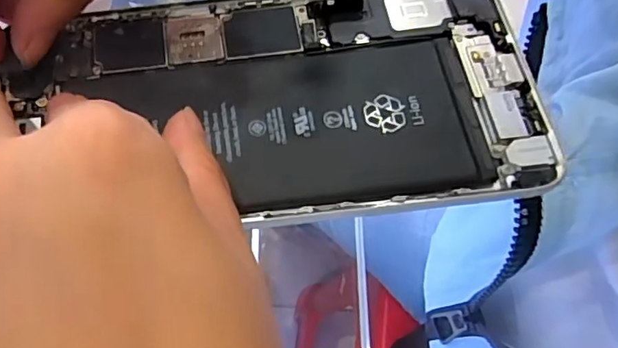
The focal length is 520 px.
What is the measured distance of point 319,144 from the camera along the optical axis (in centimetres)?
15.1

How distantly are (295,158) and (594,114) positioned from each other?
0.366ft

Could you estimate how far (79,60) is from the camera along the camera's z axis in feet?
0.51

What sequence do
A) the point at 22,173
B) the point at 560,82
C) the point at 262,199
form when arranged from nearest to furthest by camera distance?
the point at 22,173 < the point at 262,199 < the point at 560,82

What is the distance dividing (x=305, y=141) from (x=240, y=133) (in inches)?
0.73

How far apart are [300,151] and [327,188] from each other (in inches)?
0.53

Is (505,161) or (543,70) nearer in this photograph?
(505,161)

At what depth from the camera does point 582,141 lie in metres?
0.20

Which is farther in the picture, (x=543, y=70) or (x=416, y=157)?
(x=543, y=70)

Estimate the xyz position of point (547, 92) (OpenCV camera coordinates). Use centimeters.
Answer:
(9.4, -3.4, 23.9)

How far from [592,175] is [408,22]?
0.269ft

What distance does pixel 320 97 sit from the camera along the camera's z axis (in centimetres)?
15.7

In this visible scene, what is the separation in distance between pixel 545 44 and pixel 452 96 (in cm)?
10.4

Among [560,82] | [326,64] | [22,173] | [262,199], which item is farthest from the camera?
[560,82]

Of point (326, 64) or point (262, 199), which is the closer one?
point (262, 199)

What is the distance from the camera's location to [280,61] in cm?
16.0

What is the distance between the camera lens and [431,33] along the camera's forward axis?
171 mm

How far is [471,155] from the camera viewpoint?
155mm

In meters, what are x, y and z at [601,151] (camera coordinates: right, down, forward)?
(0.093, -0.007, 0.194)

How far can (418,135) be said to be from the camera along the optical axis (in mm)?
156

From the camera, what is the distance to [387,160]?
15.1 cm

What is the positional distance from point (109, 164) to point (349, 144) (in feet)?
0.29

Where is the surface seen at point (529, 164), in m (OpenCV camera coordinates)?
(0.056, -0.003, 0.153)
